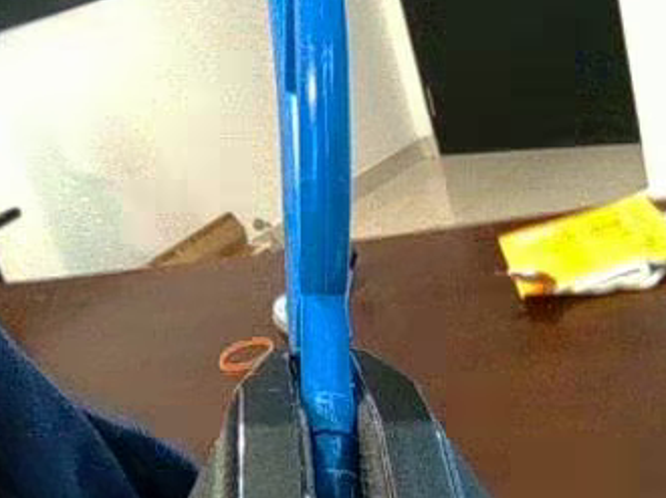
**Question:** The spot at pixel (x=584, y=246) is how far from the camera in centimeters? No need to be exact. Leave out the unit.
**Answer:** 61

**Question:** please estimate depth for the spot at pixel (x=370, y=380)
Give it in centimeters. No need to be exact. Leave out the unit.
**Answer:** 9

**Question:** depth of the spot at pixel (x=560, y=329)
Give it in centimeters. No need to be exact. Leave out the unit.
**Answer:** 54

